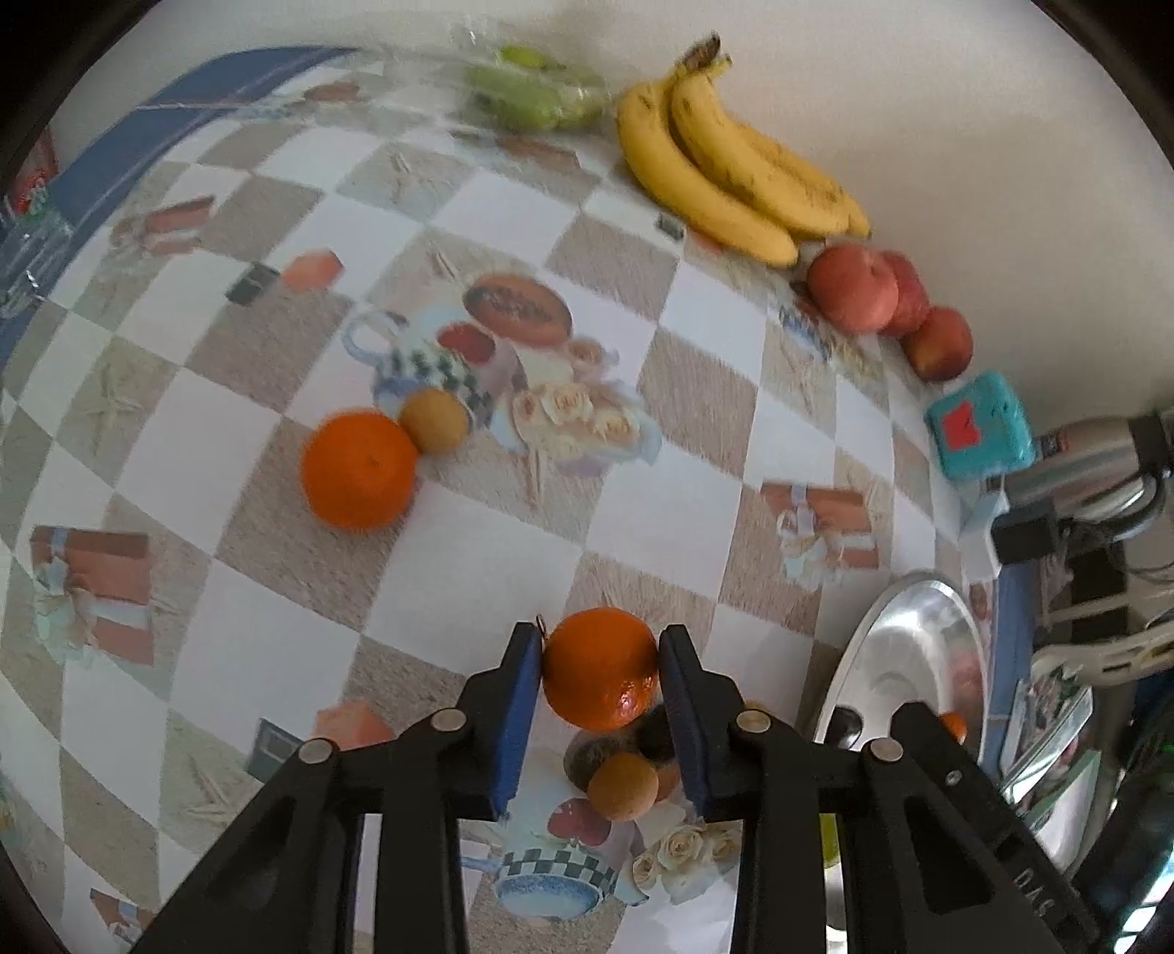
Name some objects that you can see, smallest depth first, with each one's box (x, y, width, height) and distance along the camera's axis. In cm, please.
- small light brown ball: [587, 752, 73, 70], 13.8 cm
- small light brown ball: [398, 387, 72, 68], 14.6 cm
- yellow banana bunch: [617, 65, 181, 202], 22.2 cm
- silver metal bowl: [814, 572, 174, 378], 24.3 cm
- red peach: [806, 244, 93, 91], 25.1 cm
- yellow banana bunch: [738, 124, 134, 114], 25.8 cm
- red peach: [879, 251, 51, 87], 28.5 cm
- red peach: [901, 306, 72, 76], 30.5 cm

